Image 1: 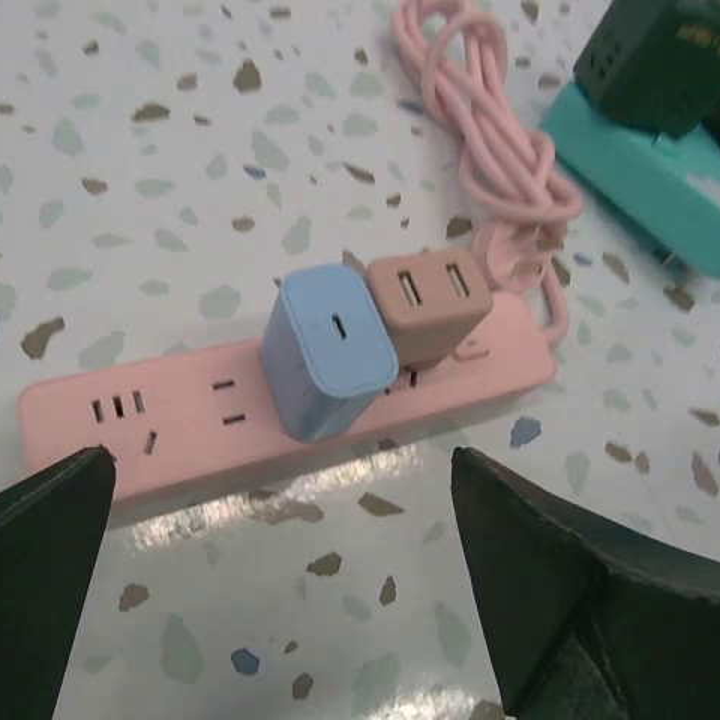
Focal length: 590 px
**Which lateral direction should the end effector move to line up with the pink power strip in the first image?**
left

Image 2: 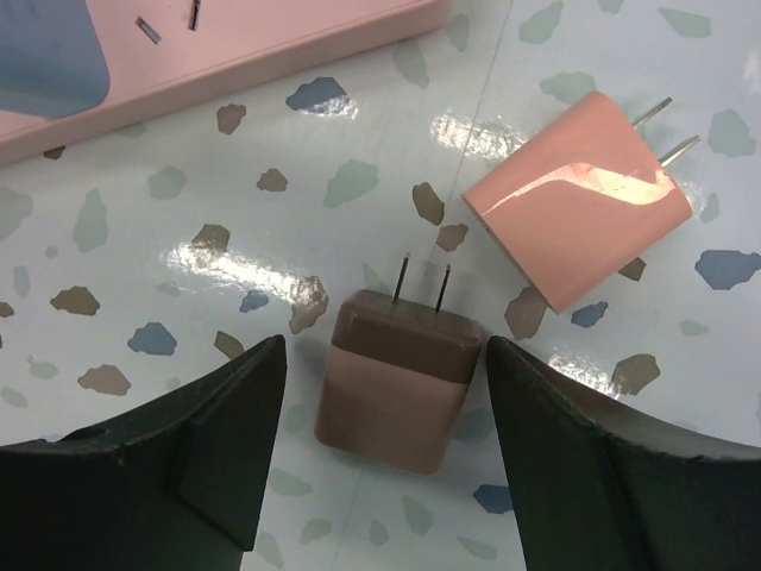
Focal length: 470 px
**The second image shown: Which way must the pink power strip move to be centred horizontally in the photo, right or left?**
right

